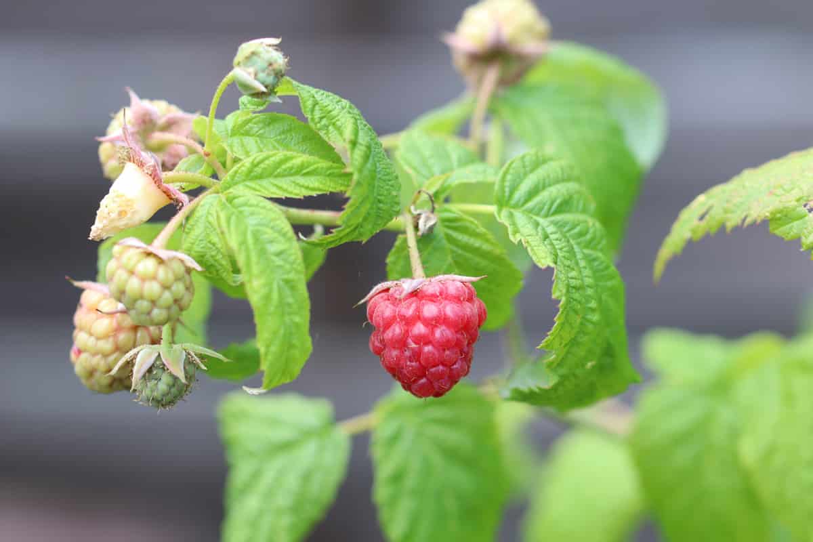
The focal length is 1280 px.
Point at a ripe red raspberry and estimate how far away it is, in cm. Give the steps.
Location: (425, 331)
Edges: (423, 396), (427, 280)
Size in the image = √((427 - 423)² + (396 - 280)²) = 116 px
True size ≈ 2.0 cm
Depth = focal length · true size / size in the image = 1280 · 2.0 / 116 = 22.1 cm
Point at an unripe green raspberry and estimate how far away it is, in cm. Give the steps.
Location: (105, 341)
Edges: (101, 284), (108, 392)
Size in the image = √((108 - 101)² + (392 - 284)²) = 108 px
True size ≈ 1.9 cm
Depth = focal length · true size / size in the image = 1280 · 1.9 / 108 = 22.5 cm
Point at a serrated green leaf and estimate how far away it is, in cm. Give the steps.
Location: (576, 284)
Edges: (537, 152), (591, 400)
Size in the image = √((591 - 537)² + (400 - 152)²) = 254 px
True size ≈ 4.6 cm
Depth = focal length · true size / size in the image = 1280 · 4.6 / 254 = 23.2 cm
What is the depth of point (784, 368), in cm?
29.1
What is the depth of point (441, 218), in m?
0.236
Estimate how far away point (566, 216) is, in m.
0.235
